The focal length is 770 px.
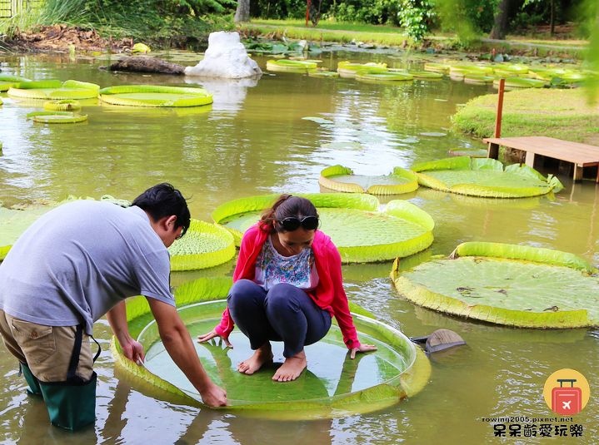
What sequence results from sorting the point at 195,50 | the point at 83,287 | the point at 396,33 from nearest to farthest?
the point at 83,287
the point at 195,50
the point at 396,33

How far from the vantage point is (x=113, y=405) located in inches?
120

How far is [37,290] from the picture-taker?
8.26ft

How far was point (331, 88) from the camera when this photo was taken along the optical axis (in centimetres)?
1461

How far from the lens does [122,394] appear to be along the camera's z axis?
10.3 ft

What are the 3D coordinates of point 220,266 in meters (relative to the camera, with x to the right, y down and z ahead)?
(-0.49, 0.27, 4.80)

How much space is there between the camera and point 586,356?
3709 millimetres

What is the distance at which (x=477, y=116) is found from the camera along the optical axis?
10492mm

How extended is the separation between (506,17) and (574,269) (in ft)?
10.6

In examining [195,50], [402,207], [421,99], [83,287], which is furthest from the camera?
[195,50]

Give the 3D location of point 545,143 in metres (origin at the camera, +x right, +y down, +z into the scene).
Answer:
(2.52, -0.81, 7.90)

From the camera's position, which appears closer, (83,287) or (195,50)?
(83,287)

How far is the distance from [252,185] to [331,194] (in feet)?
3.83

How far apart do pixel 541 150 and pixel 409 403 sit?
16.4ft

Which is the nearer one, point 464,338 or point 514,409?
point 514,409

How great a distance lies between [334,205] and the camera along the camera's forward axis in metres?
5.87

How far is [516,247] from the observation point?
4824mm

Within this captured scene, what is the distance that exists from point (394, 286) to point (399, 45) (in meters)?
24.2

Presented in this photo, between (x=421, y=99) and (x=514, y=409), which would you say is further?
(x=421, y=99)

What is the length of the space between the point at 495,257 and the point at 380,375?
69.1 inches

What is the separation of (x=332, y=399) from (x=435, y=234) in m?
2.82

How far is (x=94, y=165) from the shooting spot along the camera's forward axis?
7148 millimetres

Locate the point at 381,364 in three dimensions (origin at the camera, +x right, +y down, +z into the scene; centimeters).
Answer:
(37, 64, 347)
